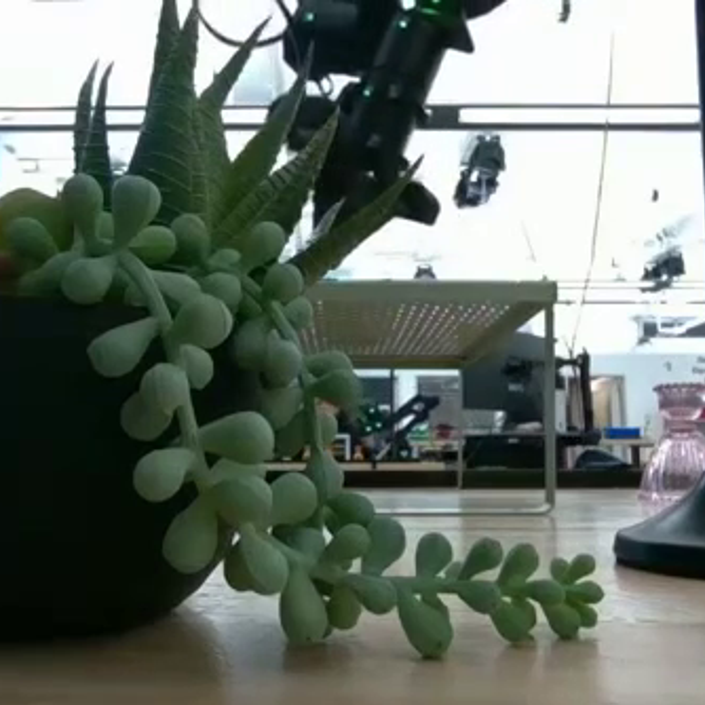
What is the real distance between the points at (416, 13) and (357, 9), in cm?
5.3
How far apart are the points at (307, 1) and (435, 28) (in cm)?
11.9
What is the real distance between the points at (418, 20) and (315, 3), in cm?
9.8
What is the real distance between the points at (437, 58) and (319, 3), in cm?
11.4
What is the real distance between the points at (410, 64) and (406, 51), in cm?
1.0
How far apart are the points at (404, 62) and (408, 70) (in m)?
0.007
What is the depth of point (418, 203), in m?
0.597
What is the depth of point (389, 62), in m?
0.541
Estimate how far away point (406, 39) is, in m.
0.539
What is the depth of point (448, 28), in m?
0.538
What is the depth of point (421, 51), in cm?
54.1
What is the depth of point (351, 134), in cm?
50.6
